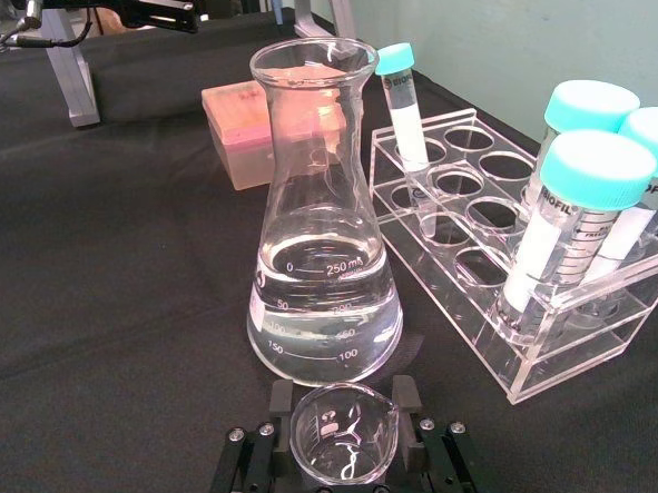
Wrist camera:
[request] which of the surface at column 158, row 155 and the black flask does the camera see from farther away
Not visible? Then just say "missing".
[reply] missing
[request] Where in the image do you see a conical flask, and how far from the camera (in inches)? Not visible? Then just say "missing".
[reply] column 326, row 254, 7.3 in
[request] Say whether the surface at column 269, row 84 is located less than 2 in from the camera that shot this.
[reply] No.
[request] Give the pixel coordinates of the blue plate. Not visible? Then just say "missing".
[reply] missing
